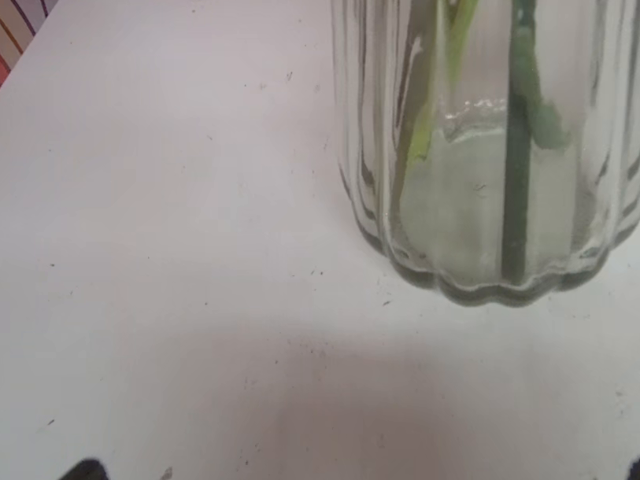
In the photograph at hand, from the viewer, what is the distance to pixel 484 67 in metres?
0.118

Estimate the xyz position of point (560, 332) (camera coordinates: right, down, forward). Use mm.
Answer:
(79, 28, 169)

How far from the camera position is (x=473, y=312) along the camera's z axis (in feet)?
0.588

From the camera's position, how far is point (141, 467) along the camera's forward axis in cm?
18.3

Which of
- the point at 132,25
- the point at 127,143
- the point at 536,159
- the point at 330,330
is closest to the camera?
the point at 536,159

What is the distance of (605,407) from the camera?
0.155 m

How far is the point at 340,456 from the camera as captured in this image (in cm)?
16.8

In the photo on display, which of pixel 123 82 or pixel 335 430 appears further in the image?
pixel 123 82

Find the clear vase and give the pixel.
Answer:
(499, 56)

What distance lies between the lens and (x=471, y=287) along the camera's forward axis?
0.171m

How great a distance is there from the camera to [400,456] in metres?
0.164

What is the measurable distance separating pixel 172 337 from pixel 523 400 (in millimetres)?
124

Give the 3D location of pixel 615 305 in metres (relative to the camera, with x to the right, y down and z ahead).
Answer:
(0.098, 0.020, 0.168)

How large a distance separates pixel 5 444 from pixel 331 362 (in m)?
0.116

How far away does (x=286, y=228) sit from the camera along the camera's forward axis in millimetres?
216

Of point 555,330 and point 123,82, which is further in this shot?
point 123,82

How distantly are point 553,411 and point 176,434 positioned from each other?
4.75 inches

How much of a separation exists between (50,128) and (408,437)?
23.2 cm
